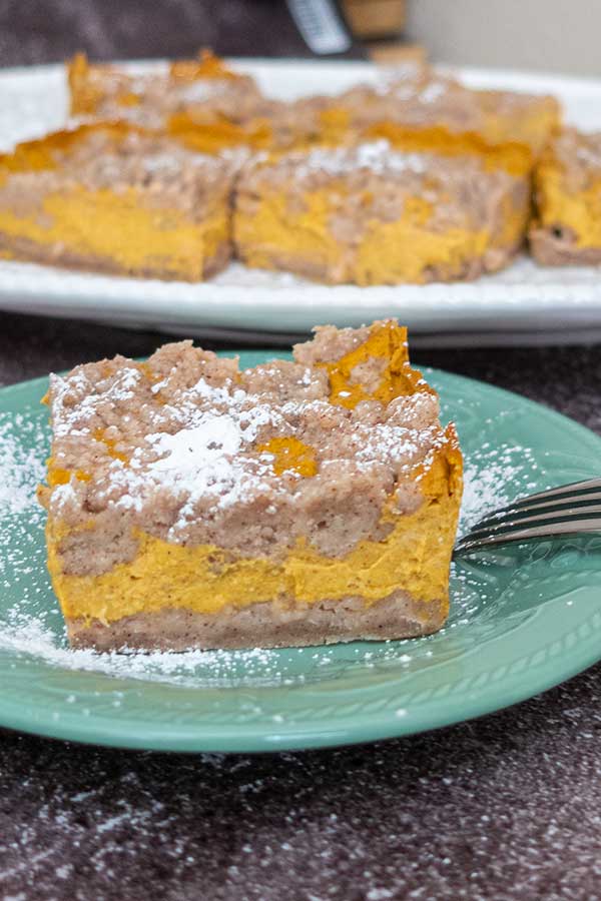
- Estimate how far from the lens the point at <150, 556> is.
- It's about 28.2 cm away.
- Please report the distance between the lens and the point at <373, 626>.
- It's roughly 28.9 cm from the lens.
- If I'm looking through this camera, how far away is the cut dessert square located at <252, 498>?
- It's roughly 27.7 cm from the lens.
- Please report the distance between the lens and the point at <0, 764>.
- Looks like 27.0 cm.
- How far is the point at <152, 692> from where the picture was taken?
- Estimated at 26.0 cm.
